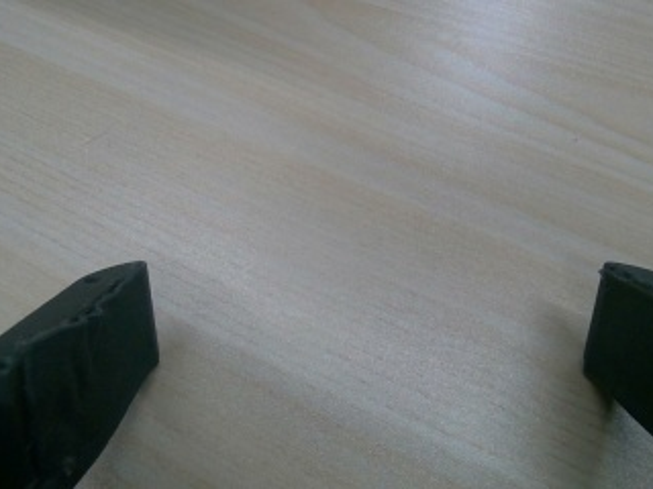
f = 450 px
Need the closer of the spot at [154, 29] and the spot at [237, 369] to the camera. Tell me briefly.
The spot at [237, 369] is in front.
Need the closer of the spot at [400, 294] and the spot at [423, 125] to the camera. Tell me briefly.
The spot at [400, 294] is in front.
Need the closer of the spot at [380, 265] and the spot at [141, 333] to the camera. Tell me briefly.
The spot at [141, 333] is in front.
Tell me how far it is between the spot at [276, 178] and the spot at [237, 369]. I need it in millimetres. Tell me briefly.
That's roughly 51 millimetres.
Work out how far the spot at [276, 178] is from the camera's viewpoint. I need it in millimetres. Tell me briefly.
119 millimetres, roughly.
